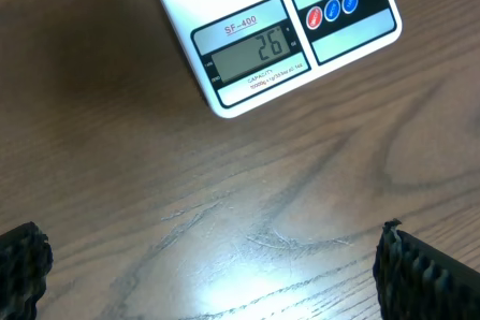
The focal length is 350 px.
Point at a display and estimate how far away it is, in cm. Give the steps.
Position in the image: (261, 49)
Edges: (217, 69), (285, 38)
Apparent size = √((285 − 217)² + (69 − 38)²) = 75 px
Physical size ≈ 5.1 cm
Depth = focal length × physical size ÷ apparent size = 350 × 5.1 ÷ 75 = 23.8 cm
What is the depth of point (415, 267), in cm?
8.2
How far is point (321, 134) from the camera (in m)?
0.25
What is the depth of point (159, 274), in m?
0.23
